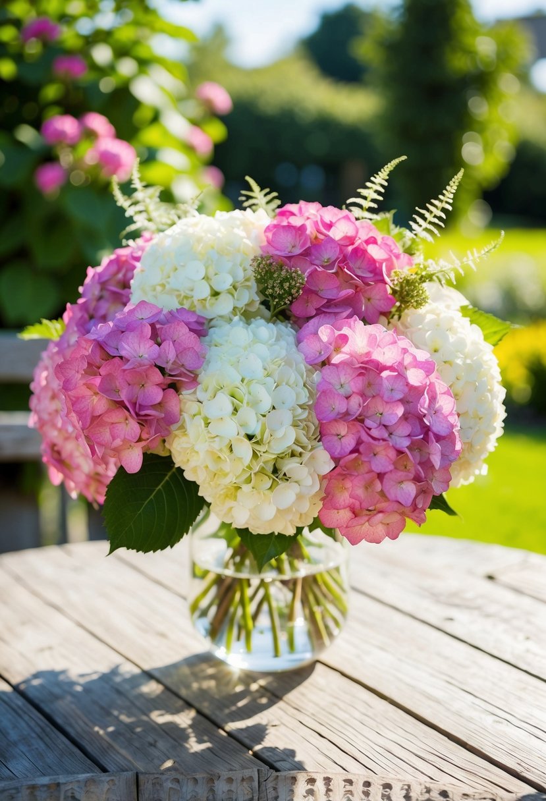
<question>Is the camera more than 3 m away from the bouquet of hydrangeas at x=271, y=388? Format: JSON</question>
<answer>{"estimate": false}</answer>
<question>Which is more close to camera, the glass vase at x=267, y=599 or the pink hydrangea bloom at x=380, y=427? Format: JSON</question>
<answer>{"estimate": "pink hydrangea bloom"}</answer>
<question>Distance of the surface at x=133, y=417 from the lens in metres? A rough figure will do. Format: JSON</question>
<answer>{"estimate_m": 1.07}</answer>
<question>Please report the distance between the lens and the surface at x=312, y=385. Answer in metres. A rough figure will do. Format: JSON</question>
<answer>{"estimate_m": 1.09}</answer>
